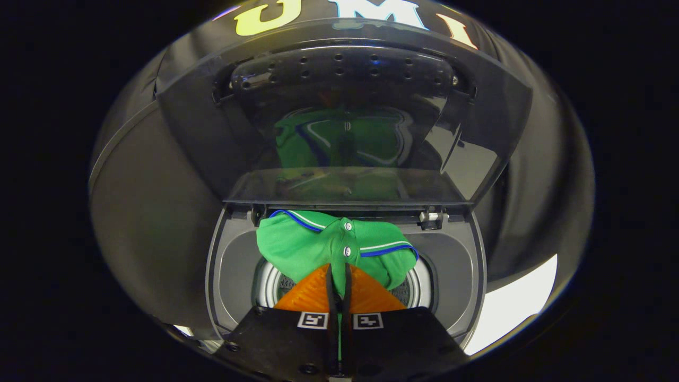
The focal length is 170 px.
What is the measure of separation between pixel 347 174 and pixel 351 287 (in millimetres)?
123

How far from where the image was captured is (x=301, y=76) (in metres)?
0.086

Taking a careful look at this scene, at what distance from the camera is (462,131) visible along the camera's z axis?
11.2 centimetres

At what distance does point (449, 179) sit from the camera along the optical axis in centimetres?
16.7

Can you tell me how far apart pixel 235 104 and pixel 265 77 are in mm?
43

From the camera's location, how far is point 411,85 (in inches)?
3.42

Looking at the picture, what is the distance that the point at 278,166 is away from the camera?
0.559 feet

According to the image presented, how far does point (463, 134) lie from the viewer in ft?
0.377

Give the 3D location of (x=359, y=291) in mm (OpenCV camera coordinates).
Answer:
(10, 71, 92)

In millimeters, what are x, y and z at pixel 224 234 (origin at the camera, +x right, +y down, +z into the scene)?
(-183, 69, 205)

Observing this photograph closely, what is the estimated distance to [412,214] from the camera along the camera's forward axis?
21.1 cm

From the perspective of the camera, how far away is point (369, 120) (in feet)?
0.392

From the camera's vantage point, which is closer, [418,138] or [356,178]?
[418,138]

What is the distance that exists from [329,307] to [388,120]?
0.150 meters

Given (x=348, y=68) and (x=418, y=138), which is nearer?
(x=348, y=68)

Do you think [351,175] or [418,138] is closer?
[418,138]

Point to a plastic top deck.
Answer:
(233, 265)
